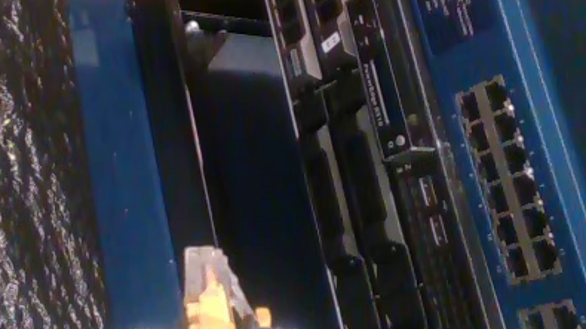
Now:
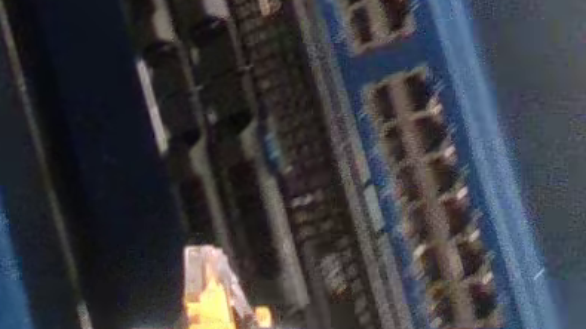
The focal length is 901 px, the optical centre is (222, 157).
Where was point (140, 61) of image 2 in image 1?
[327, 269]
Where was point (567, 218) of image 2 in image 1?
out of view
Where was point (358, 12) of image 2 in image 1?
[514, 251]
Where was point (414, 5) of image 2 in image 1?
[561, 252]
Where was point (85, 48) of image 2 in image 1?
[271, 242]
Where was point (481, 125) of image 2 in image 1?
out of view
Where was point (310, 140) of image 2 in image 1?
out of view
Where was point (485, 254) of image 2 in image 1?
out of view
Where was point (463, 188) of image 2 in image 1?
out of view
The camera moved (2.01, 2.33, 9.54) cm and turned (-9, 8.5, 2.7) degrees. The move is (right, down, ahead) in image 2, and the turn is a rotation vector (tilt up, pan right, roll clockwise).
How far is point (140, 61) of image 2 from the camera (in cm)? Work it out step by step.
Match in image 1: (327, 269)
Lens distortion: small
Without the rotation = (327, 269) rotated by (9, -8.5, -2.7) degrees = (194, 125)
Shift in y = 125 - 61 = 64 px
Pixels from centre = 125 - 157 = -32 px
Depth = (focal length × move down - pixels from centre × move ahead) / shift = (901 × 2.33 - (-32) × 9.54) / 64 = (2099.33 - (-305.28)) / 64 = 2404.61 / 64 = 37.6 cm
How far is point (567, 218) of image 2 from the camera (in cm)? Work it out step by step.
Match in image 1: out of view, so can't triangulate
Depth by eye ≈ 31.9 cm
